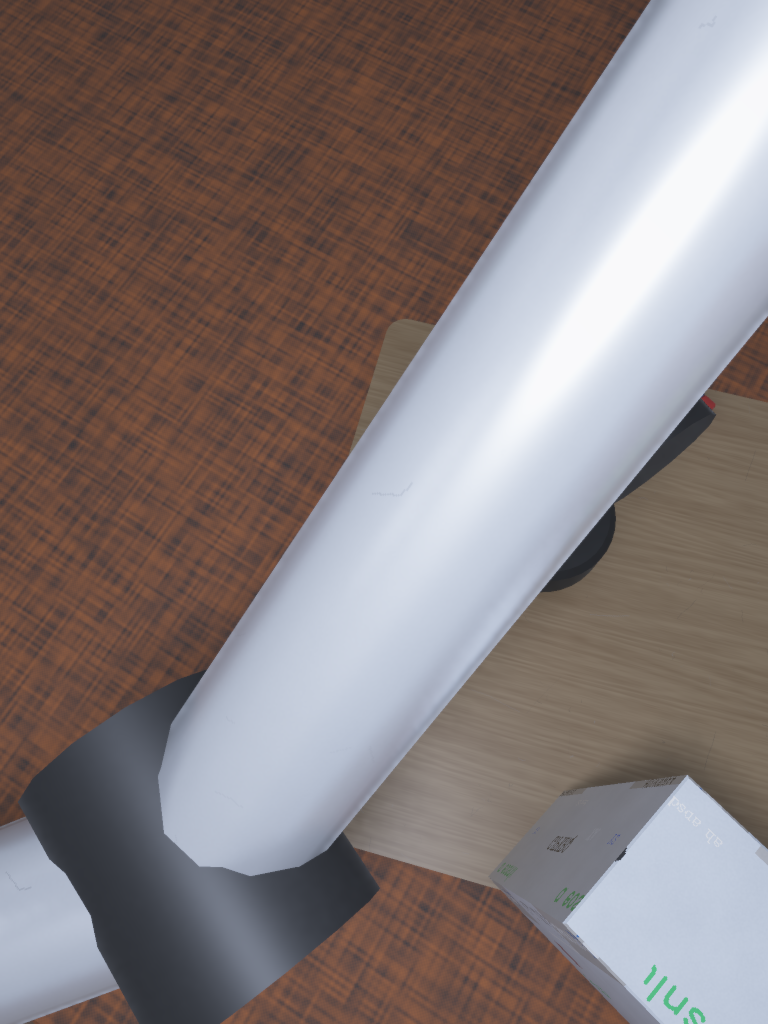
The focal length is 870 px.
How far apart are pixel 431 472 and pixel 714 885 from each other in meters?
0.194

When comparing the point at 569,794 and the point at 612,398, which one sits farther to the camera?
the point at 569,794

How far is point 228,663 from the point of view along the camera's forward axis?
17.7 centimetres

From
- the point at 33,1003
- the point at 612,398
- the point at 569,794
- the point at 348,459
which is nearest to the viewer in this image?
the point at 612,398

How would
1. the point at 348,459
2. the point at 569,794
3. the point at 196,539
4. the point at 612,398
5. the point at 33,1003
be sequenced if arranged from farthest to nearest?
1. the point at 196,539
2. the point at 569,794
3. the point at 33,1003
4. the point at 348,459
5. the point at 612,398

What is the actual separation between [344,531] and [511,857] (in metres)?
0.340

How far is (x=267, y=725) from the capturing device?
0.168 metres

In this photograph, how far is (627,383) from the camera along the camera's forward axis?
0.445 ft

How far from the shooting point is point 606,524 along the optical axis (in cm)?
48.5

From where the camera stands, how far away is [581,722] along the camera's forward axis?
19.03 inches

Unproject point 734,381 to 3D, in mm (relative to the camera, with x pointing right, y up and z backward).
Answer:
(224, 83, -555)

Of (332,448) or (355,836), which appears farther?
(332,448)

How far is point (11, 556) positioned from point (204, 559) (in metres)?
0.115

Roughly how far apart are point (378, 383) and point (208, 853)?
1.328 feet

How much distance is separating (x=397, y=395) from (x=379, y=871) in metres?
0.370

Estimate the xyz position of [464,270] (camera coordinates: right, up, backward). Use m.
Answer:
(0.054, 0.162, -0.583)

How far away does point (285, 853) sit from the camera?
0.596 feet

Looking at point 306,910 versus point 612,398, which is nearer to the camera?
point 612,398

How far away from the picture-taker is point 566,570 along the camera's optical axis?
0.476 metres

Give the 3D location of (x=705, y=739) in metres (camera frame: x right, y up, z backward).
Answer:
(0.178, -0.126, -0.480)

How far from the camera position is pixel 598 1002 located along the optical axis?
1.443 feet

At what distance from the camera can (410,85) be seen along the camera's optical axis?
635mm

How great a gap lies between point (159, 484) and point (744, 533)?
1.164ft
